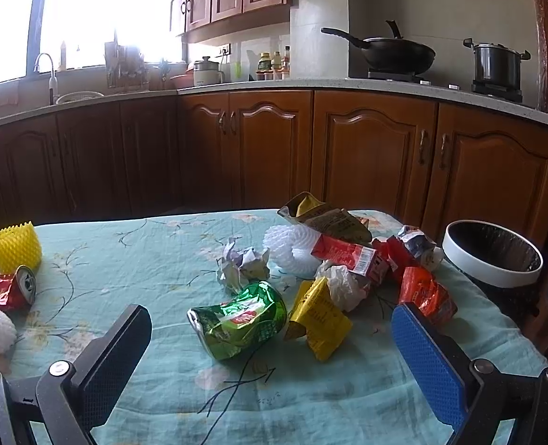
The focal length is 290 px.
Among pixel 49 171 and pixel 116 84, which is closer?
pixel 49 171

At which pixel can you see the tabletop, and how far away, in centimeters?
[315, 408], 24.1 centimeters

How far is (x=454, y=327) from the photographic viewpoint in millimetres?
327

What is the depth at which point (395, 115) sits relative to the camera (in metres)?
0.919

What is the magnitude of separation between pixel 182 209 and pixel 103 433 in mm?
1568

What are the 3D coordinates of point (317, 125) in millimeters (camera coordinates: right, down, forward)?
(173, -386, 1130)

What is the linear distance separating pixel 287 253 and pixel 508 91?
1.106 metres

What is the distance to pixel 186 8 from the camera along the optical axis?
1.555 metres

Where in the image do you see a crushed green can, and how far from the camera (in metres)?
(239,325), 0.296 metres

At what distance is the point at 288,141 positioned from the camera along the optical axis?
4.074ft

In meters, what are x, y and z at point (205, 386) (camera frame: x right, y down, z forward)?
(-0.069, 0.166, 0.263)

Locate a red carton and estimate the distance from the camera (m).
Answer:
(350, 258), 0.391 m

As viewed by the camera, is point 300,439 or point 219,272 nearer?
point 300,439

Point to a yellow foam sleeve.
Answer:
[17, 245]

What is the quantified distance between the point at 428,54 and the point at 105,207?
1.641 m

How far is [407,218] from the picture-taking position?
1011mm

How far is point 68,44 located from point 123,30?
42.1 cm

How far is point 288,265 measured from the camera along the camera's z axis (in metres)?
0.425

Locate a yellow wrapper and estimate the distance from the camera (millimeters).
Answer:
(319, 318), 298 millimeters

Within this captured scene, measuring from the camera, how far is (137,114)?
131.3 cm

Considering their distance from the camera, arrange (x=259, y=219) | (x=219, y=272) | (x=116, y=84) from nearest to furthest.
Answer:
1. (x=219, y=272)
2. (x=259, y=219)
3. (x=116, y=84)

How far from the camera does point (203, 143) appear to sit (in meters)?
1.586

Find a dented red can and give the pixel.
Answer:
(6, 289)
